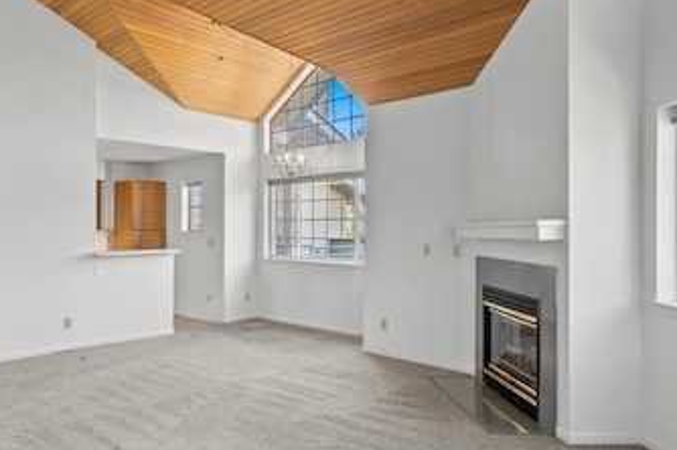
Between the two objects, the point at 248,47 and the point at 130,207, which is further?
the point at 130,207

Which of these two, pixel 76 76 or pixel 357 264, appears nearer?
pixel 76 76

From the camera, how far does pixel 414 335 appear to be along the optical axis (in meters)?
5.91

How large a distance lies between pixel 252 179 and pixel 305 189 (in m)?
0.87

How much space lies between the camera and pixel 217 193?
318 inches

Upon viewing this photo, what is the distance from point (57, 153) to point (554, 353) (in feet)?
16.3

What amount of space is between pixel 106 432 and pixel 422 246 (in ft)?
11.2

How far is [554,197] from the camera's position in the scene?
12.7 feet

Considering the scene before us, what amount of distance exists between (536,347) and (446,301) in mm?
1477

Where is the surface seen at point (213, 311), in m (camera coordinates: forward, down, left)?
(8.10, 1.21, 1.78)

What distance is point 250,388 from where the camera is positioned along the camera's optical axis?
4745 mm

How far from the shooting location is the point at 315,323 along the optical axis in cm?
766

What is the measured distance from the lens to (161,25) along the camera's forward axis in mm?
6033

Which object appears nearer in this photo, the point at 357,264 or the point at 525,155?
the point at 525,155

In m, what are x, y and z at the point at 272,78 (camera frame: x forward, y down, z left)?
(7.56, -1.92, 0.88)

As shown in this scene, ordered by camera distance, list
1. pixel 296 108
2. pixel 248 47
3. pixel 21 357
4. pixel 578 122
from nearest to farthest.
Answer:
pixel 578 122, pixel 21 357, pixel 248 47, pixel 296 108

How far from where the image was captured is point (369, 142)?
626 cm

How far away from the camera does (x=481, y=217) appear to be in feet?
16.8

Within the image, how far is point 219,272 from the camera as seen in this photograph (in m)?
8.04

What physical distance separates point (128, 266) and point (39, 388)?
218 cm

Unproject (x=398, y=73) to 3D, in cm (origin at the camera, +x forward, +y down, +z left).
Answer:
(558, -142, -54)

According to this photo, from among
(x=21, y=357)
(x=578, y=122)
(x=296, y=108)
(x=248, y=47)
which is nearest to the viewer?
(x=578, y=122)

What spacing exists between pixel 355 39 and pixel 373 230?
78.9 inches
